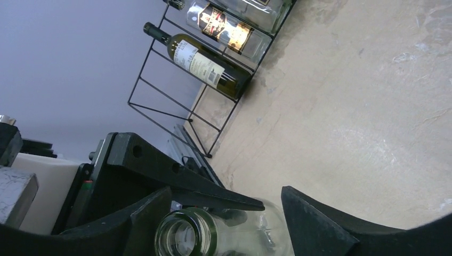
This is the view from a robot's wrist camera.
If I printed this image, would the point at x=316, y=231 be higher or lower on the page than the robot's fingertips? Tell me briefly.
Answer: In the image, the point at x=316, y=231 appears lower than the robot's fingertips.
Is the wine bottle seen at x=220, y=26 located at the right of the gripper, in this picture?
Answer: Nope.
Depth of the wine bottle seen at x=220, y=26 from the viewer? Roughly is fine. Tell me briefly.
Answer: Its depth is about 51 centimetres.
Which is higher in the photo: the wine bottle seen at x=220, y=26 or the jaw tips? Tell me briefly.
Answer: In the photo, the wine bottle seen at x=220, y=26 appears higher than the jaw tips.
